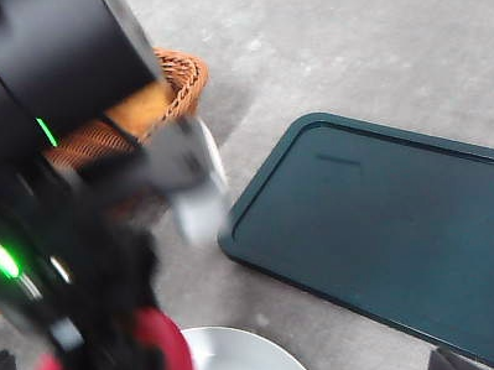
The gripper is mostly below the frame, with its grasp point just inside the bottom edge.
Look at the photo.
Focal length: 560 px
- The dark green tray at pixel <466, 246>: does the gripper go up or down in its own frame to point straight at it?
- down
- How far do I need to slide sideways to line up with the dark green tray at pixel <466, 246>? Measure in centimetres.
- right by 17 centimetres
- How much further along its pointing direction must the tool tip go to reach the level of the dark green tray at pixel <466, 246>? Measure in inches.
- roughly 10 inches
